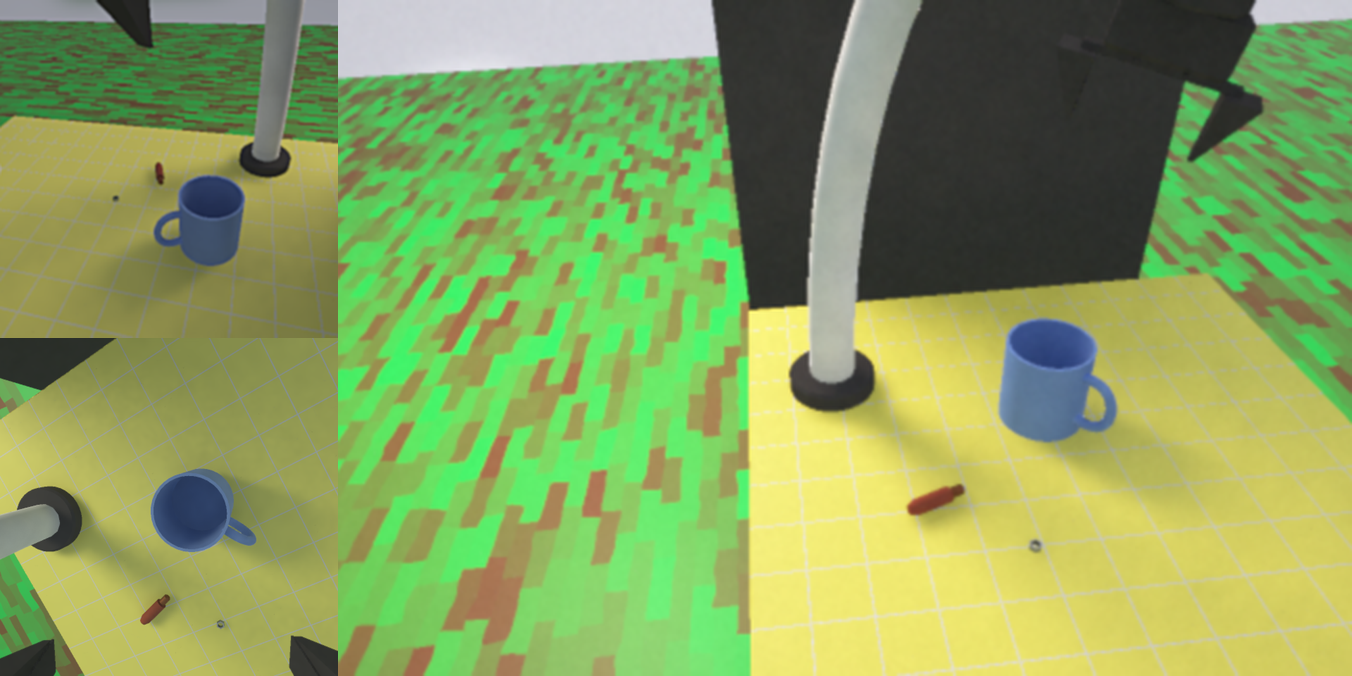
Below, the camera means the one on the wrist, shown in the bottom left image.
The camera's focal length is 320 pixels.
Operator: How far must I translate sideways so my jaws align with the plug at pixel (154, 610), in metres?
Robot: left: 0.027 m
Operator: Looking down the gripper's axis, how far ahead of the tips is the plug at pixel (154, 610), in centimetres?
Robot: 29.5 cm
